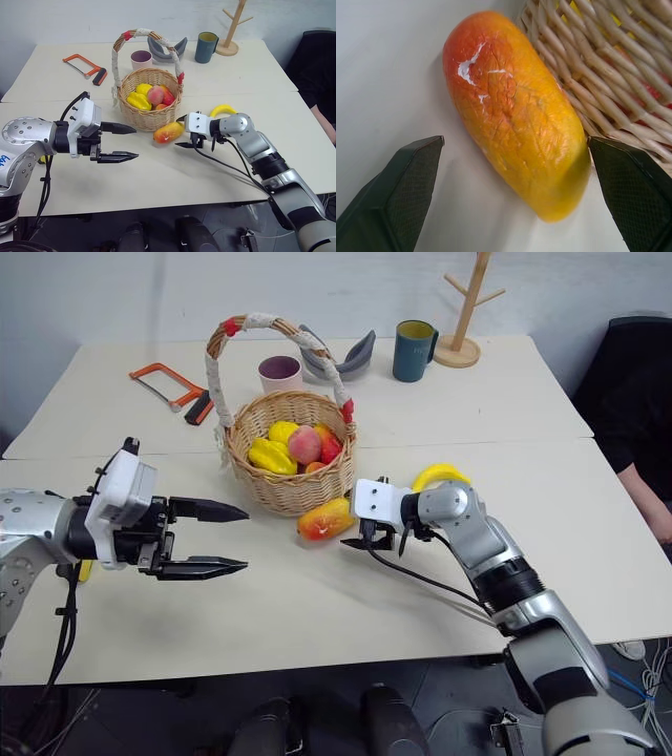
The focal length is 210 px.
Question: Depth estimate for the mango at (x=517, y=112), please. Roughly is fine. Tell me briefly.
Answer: The depth is 86 millimetres.

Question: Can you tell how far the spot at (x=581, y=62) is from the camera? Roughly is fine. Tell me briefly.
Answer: I'd estimate 100 millimetres.

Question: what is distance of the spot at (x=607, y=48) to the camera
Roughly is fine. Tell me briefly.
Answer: Roughly 90 millimetres from the viewpoint.

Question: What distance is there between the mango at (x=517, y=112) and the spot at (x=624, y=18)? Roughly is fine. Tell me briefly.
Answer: Somewhere around 57 millimetres.

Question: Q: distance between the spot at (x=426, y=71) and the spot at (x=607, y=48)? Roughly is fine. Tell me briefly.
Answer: Straight line: 104 millimetres.

